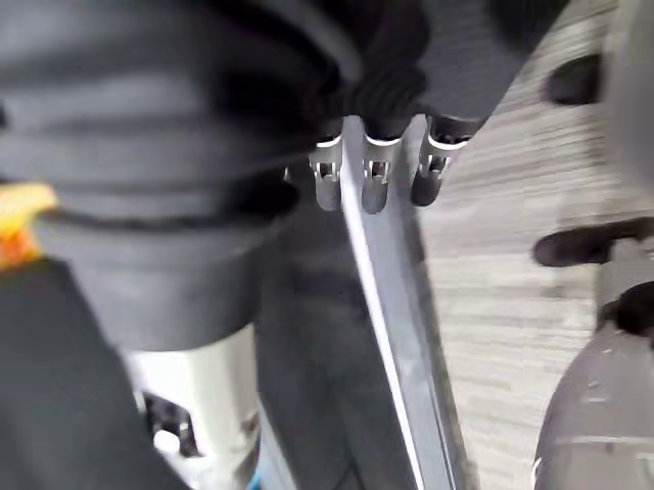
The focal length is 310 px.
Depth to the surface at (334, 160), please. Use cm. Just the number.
14.4
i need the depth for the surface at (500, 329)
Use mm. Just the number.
695
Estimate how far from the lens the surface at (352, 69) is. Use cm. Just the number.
6.1
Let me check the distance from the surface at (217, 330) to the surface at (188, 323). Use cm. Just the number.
0.9
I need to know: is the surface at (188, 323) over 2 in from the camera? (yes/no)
yes
